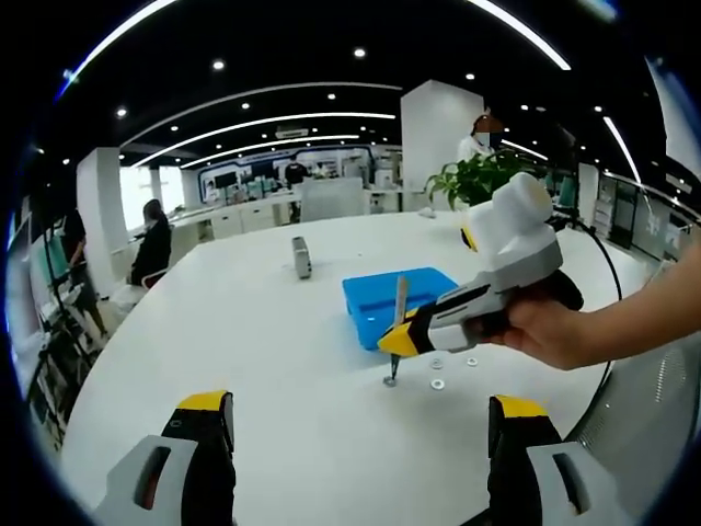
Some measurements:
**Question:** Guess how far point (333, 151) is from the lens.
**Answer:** Roughly 4768 mm.

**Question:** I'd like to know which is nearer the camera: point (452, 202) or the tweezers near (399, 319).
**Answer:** The nearer one is the tweezers near (399, 319).

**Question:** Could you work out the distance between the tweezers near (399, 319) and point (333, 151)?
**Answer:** Somewhere around 5578 mm.

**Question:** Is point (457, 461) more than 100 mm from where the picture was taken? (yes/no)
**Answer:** Yes.

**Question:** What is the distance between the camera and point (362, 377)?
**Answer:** Roughly 261 mm.

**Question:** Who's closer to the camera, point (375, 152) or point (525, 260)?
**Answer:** Closer: point (525, 260)

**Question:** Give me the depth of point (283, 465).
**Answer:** Roughly 157 mm.

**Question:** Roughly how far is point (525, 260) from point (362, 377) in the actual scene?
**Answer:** They're about 215 mm apart.

